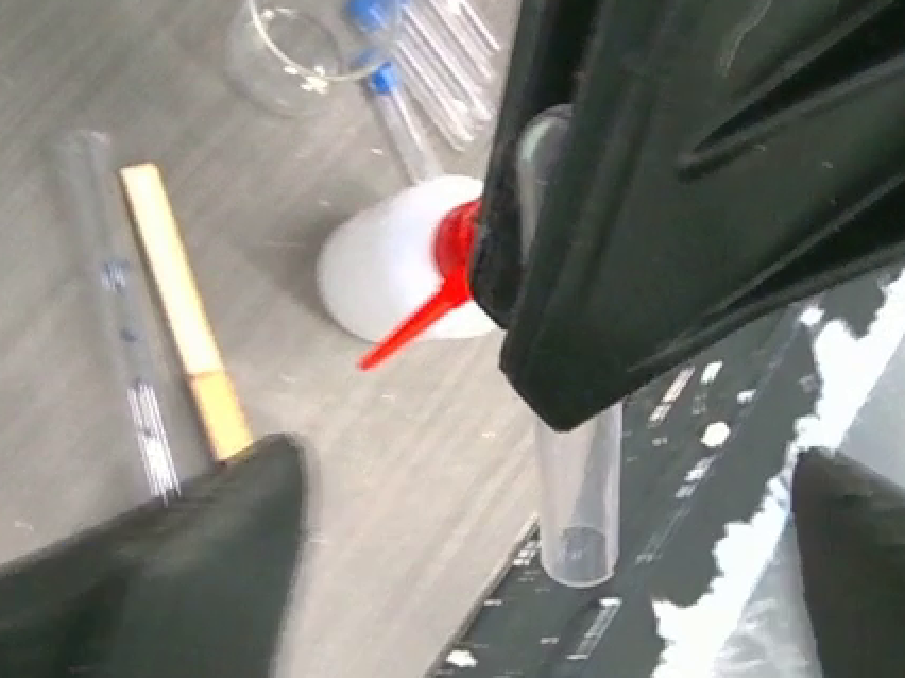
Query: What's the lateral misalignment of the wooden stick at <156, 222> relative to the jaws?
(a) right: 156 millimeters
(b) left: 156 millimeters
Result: b
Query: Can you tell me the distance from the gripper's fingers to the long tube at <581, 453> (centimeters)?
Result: 1.5 centimeters.
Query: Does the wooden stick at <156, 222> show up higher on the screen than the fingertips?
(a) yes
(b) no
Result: a
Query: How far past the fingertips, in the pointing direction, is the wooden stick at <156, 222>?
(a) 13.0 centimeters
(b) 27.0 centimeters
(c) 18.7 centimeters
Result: c
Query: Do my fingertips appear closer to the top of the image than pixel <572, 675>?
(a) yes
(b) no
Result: a
